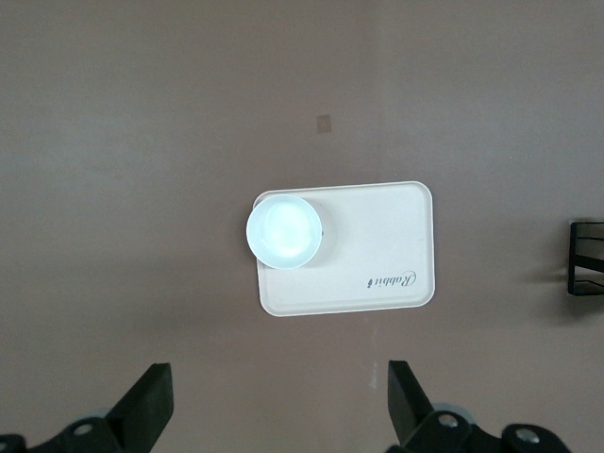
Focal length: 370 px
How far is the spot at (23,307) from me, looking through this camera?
roughly 64.0 centimetres
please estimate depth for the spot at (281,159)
roughly 61.8 centimetres
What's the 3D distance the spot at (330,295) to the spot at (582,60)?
roughly 57.8 centimetres
